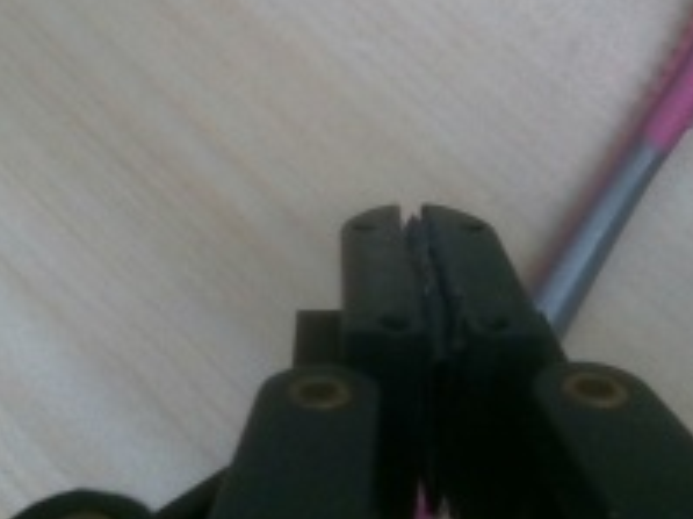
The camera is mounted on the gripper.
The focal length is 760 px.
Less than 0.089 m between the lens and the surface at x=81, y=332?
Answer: no
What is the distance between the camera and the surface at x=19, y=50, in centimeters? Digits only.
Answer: 13.8
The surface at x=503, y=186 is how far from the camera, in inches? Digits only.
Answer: 5.1
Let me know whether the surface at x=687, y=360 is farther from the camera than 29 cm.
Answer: no
